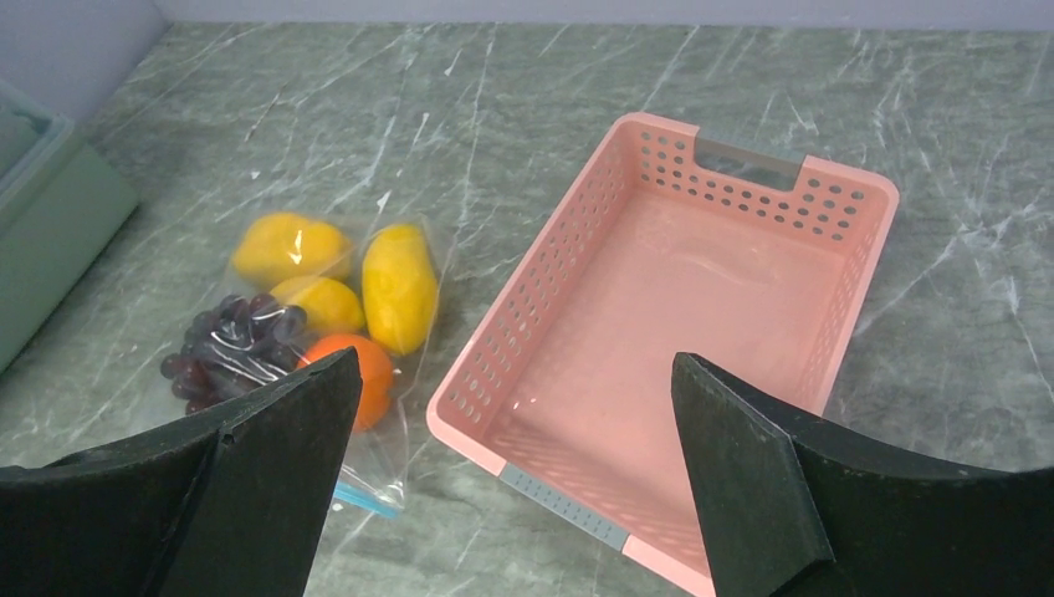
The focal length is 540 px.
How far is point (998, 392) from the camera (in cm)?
36.4
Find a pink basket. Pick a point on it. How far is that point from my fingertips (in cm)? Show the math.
Where the fingertips would meet: pixel (515, 364), depth ≈ 14.9 cm
Pink basket: pixel (796, 187), depth ≈ 40.1 cm
Forward = object depth - fingertip depth = 40.1 - 14.9 = 25.2 cm
Right of the fingertips ≈ 19.9 cm
Down from the fingertips ≈ -10.0 cm
Distance = sqrt(forward^2 + right^2 + down^2) = sqrt(25.2^2 + 19.9^2 + (-10.0)^2) = 33.6 cm
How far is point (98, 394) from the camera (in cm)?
50.2
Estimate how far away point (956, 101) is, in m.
0.486
